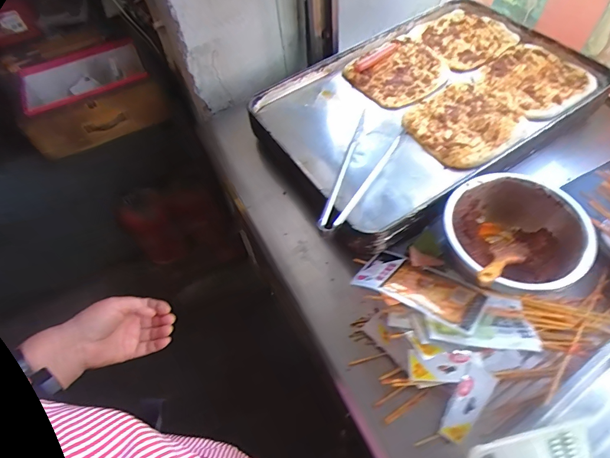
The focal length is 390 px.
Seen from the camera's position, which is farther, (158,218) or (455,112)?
(158,218)

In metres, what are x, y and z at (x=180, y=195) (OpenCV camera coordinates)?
(-0.362, -0.099, 1.122)

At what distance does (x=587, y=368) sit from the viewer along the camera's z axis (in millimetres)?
494

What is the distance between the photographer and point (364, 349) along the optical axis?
1.891ft

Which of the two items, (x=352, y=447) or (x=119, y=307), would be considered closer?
(x=119, y=307)

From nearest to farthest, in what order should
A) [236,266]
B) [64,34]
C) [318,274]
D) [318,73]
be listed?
1. [318,274]
2. [318,73]
3. [64,34]
4. [236,266]

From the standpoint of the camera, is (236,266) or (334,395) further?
(236,266)

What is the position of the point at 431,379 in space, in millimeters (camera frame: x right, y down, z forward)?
(164, 196, 502)

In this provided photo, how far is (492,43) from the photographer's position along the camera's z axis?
830 millimetres

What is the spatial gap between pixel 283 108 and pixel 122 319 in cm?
49.6

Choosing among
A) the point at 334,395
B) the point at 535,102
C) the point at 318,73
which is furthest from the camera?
the point at 334,395

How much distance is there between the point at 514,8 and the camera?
911mm

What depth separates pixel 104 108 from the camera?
87.9 centimetres

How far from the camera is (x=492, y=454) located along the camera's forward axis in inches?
17.50

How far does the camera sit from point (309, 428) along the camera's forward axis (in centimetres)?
135.8

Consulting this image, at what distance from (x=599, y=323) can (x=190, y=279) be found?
4.225ft

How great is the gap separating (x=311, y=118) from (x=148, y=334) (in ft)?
1.643

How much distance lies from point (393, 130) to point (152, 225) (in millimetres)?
815

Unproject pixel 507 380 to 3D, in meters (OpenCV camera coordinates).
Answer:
(0.271, 0.204, 0.518)

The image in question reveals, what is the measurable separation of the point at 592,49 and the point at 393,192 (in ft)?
1.817

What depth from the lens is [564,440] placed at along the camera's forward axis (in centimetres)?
45.4

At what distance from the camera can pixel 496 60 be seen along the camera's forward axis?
0.798 metres

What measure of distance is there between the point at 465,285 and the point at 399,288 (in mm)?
113
